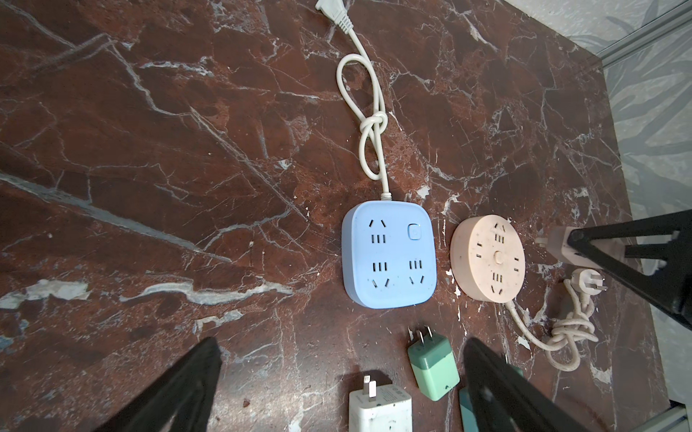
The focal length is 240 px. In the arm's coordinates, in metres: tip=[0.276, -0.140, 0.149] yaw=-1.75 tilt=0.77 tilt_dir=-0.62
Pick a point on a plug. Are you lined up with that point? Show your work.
Plug: at (559, 243)
Spot straight below the gripper: (281, 308)
Gap right in the image ~ 0.250 m
Gap up in the image ~ 0.054 m
Image right, in the arm's axes = (cos(yaw), sin(yaw)) = (cos(-1.75), sin(-1.75)) = (-0.178, -0.984)
Image up, in the arm's axes = (-sin(yaw), cos(yaw)) = (0.984, -0.178)
Move = gap right * image right + gap up * image up = 0.250 * (-0.178, -0.984) + 0.054 * (0.984, -0.178) = (0.009, -0.256) m
New position = tip + move = (0.276, -0.140) + (0.009, -0.256) = (0.285, -0.396) m
Distance to move = sqrt(0.009**2 + (-0.256)**2) = 0.256 m
Lined up (within 0.02 m)? 0.256 >= 0.02, so no
